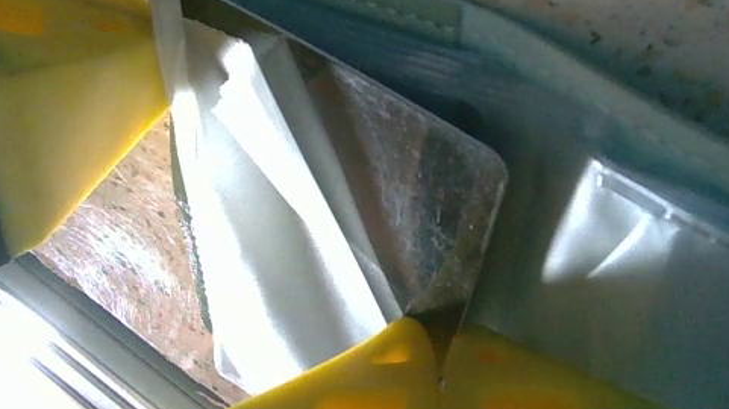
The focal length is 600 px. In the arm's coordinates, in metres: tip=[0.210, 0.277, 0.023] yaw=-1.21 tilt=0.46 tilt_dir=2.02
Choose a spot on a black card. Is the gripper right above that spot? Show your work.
Black card: pixel (400, 197)
Where the gripper would land: (480, 291)
Error right in the image ≈ -0.009 m
Error up in the image ≈ 0.025 m
Image right, in the arm's axes = (cos(yaw), sin(yaw)) = (cos(-1.21), sin(-1.21)) = (0.353, -0.936)
Image up, in the arm's axes = (-sin(yaw), cos(yaw)) = (0.936, 0.353)
Move = error right × image right + error up × image up = -0.009 × (0.353, -0.936) + 0.025 × (0.936, 0.353) = (0.020, 0.017) m
Target = tip + move = (0.210, 0.277) + (0.020, 0.017) = (0.230, 0.294) m
Distance to move = √(0.020² + 0.017²) = 0.026 m
Lined up (within 0.02 m)? 0.026 ≥ 0.02, so no
